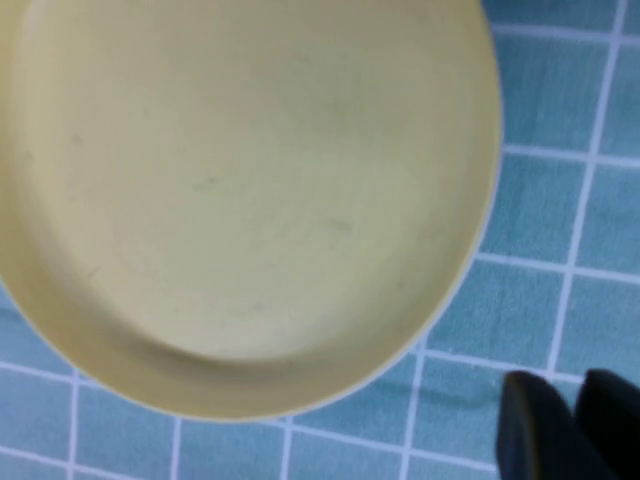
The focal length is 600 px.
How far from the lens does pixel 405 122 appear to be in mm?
239

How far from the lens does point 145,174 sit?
26.1 cm

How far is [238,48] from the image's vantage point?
9.69 inches

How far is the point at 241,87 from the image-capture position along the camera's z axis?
0.815 feet

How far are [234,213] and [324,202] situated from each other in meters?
0.04

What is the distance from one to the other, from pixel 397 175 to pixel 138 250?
117 mm

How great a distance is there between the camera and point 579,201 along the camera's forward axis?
23.0 cm

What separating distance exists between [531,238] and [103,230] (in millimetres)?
181

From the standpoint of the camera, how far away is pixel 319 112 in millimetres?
244

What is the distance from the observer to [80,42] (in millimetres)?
258

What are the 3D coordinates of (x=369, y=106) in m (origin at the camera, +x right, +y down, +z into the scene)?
(0.023, -0.056, 0.240)

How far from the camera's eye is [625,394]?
0.331ft

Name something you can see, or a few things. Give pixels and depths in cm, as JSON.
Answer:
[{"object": "plate", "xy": [241, 200], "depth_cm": 25.5}]

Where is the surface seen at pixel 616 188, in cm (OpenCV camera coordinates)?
(11.3, -2.2, 22.7)

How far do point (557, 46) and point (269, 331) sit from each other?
160 mm
